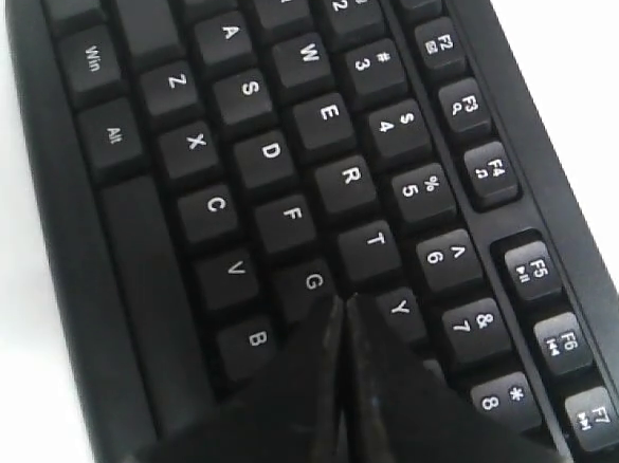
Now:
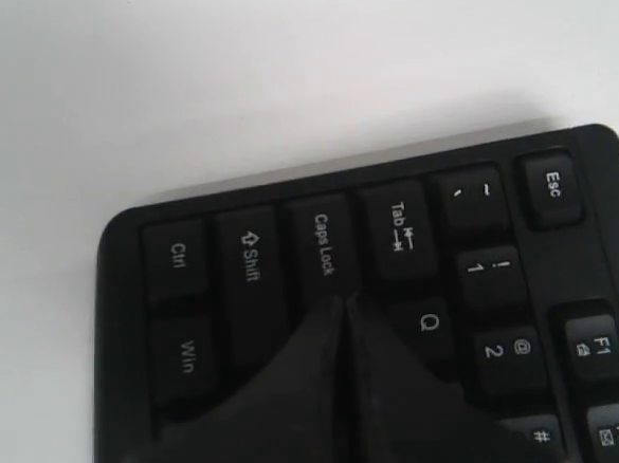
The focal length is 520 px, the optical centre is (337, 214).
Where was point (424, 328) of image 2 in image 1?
[284, 0]
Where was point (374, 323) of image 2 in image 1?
on the gripper
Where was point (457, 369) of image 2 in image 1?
[314, 25]
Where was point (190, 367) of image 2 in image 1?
[96, 66]
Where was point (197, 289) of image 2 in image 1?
[91, 6]
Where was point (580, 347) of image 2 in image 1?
out of view
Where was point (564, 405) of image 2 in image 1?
[398, 34]
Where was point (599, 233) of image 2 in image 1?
out of view
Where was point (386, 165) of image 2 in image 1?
out of view
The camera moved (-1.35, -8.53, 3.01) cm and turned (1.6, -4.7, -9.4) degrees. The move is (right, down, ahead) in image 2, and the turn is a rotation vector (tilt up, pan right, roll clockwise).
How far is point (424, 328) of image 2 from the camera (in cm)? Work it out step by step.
Match in image 1: (284, 0)
Lens distortion: small
Without the rotation = (284, 0) rotated by (-1.6, 4.7, 9.4) degrees = (361, 15)
Parallax in y = 15 - 328 = -313 px
Pixels from centre = 15 - 214 = -199 px
Depth = (focal length × move down - pixels from centre × move ahead) / parallax = (520 × (-8.53) - (-199) × 3.01) / (-313) = (-4435.6 - (-598.99)) / (-313) = -3836.61 / (-313) = 12.3 cm
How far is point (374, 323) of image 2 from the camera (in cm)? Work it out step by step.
Match in image 1: it moves with the camera, so can't triangulate
Depth by eye ≈ 9.9 cm
